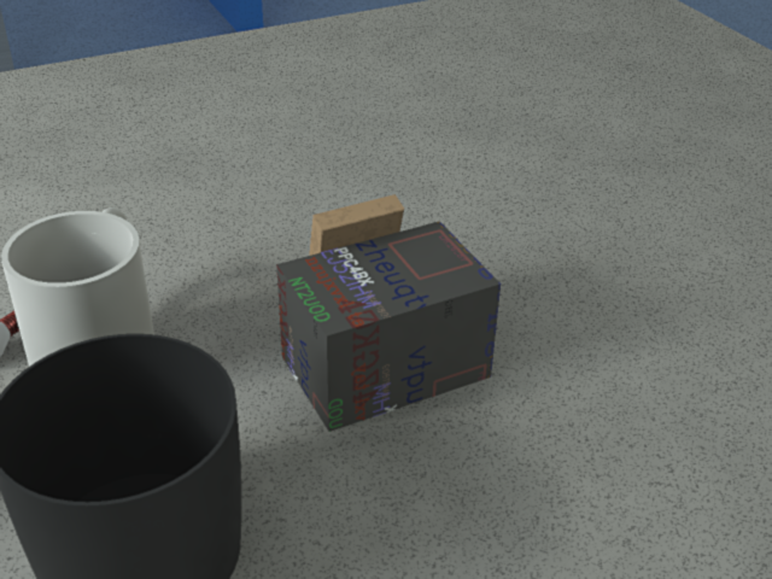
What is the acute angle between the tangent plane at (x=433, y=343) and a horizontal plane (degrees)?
90°
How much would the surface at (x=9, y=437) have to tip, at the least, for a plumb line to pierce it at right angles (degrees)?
89°
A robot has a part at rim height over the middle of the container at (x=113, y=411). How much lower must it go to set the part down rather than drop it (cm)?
8.5 centimeters
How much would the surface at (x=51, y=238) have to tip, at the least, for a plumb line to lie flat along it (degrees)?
0°
